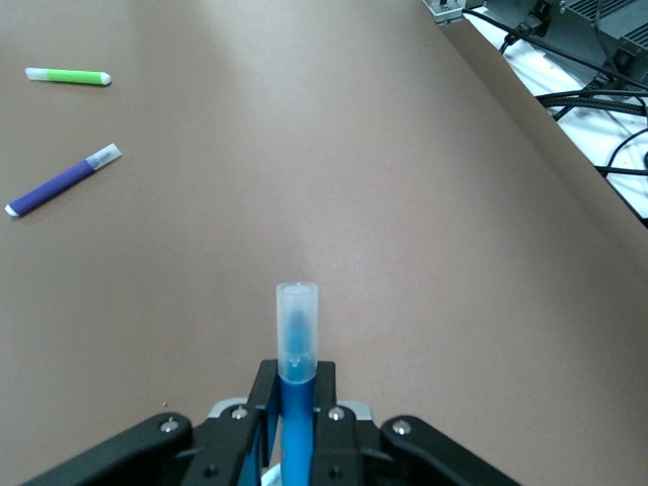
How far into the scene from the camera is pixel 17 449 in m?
0.30

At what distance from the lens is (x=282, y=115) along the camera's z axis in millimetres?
464

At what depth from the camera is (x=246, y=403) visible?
4.97 inches

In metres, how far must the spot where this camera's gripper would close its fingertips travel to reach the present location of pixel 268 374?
0.02

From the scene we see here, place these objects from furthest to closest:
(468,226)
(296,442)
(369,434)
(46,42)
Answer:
1. (46,42)
2. (468,226)
3. (296,442)
4. (369,434)

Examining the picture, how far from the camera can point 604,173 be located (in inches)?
15.19

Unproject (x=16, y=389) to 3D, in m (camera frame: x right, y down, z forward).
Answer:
(-0.261, 0.122, 0.327)

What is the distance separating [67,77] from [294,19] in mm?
330

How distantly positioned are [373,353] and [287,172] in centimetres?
21.1

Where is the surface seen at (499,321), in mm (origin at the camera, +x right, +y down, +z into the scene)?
(139, 62, 314)

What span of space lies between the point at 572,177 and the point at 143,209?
43.5 centimetres

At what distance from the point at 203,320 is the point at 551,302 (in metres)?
0.29

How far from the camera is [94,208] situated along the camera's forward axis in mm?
422

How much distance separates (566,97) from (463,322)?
287mm

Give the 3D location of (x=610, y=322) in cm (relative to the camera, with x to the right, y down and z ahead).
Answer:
(22.2, 6.1, 30.4)

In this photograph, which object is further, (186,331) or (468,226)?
(468,226)

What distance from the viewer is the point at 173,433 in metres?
0.11

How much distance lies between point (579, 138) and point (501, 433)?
1.048ft

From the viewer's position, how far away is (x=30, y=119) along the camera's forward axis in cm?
51.4

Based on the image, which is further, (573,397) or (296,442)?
(573,397)

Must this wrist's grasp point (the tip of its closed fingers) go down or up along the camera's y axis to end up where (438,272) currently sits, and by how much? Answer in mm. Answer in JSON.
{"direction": "up", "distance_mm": 35}

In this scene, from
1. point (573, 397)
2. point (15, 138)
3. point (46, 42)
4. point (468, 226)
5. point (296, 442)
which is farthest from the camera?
point (46, 42)

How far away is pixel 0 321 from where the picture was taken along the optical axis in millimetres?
362

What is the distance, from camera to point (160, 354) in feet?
1.08

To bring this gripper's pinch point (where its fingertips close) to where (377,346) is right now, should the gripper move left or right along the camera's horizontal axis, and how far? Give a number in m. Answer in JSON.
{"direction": "right", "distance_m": 0.051}

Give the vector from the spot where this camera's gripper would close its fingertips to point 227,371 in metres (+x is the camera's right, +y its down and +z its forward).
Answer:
(-0.069, 0.043, 0.153)

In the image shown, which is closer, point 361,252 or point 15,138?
point 361,252
